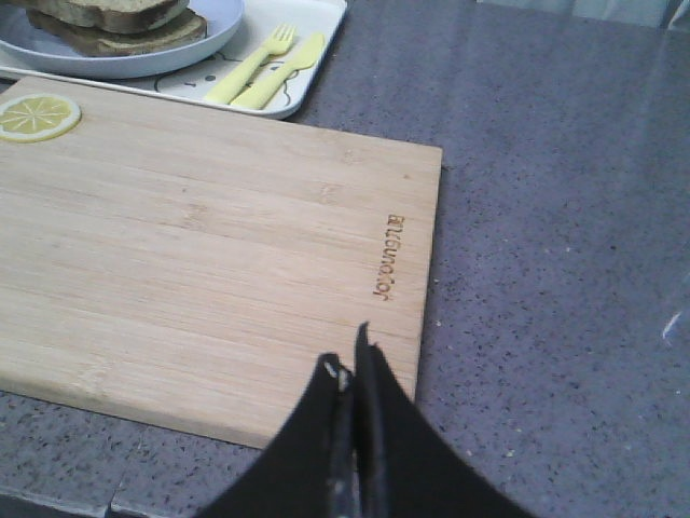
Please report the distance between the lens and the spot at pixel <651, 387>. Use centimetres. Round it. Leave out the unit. 28
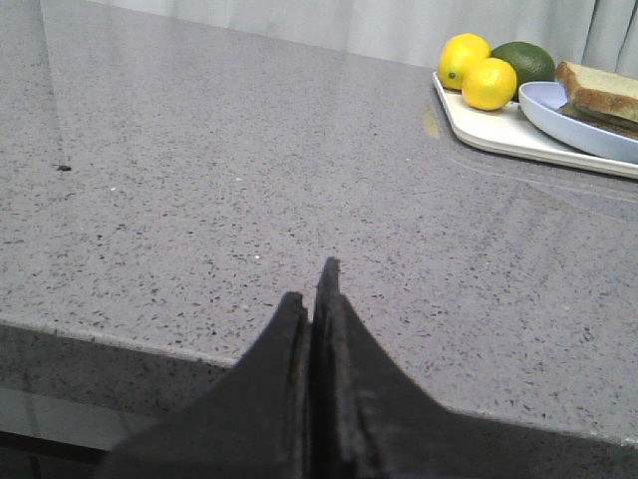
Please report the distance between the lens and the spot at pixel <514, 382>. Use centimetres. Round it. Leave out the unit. 20
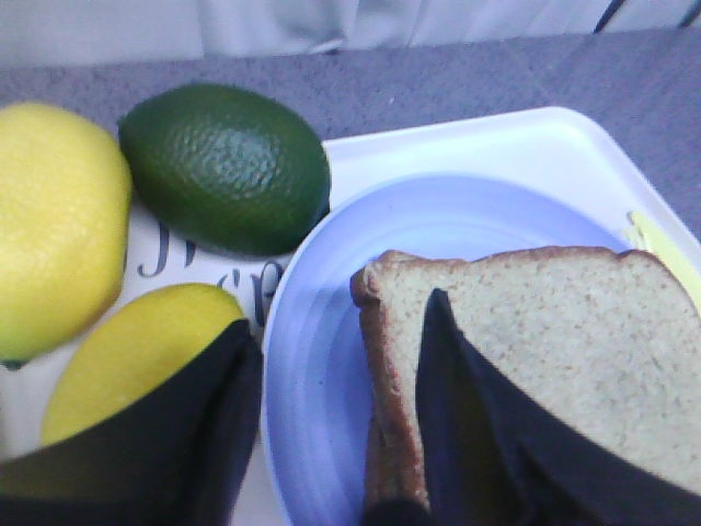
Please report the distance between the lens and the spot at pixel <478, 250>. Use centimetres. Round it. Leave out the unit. 29
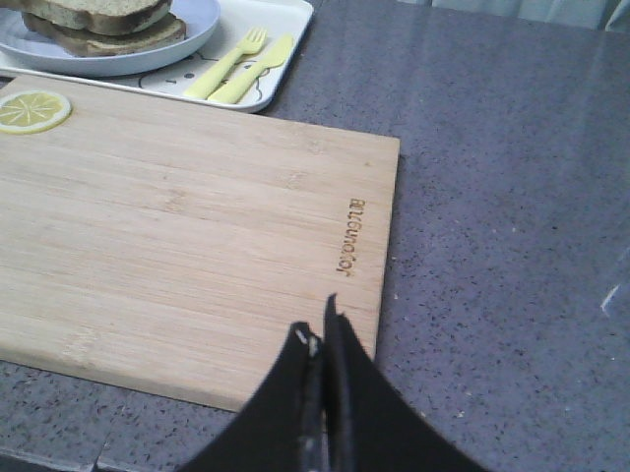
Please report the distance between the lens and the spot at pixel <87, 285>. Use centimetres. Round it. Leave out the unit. 27
